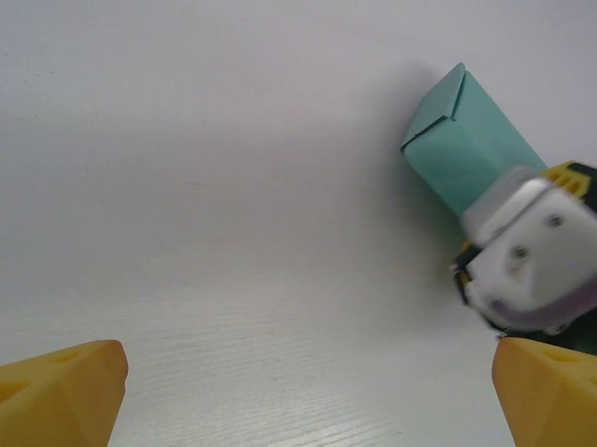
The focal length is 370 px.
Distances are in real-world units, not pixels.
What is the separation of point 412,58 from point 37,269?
13.23 inches

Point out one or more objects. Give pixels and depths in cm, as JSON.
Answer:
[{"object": "box", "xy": [471, 143], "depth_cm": 24.3}]

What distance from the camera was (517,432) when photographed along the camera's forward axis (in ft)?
0.277

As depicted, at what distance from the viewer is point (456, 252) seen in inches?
12.19

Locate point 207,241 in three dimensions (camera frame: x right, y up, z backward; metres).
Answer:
(-0.054, -0.011, -0.222)

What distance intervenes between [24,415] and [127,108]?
19.4 cm

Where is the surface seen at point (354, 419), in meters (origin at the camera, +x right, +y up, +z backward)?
(0.038, -0.127, -0.235)

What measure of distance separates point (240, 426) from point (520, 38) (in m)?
0.491

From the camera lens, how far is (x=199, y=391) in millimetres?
199

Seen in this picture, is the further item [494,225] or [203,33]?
[203,33]

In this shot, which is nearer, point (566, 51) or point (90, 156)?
point (90, 156)

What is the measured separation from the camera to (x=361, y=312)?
0.843ft

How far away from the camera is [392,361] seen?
10.09 inches

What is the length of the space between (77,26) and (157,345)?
192 mm

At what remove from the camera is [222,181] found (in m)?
0.234

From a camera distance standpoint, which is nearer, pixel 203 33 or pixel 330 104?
pixel 203 33

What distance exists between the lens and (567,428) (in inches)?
2.68

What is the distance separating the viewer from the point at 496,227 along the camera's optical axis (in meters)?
0.168
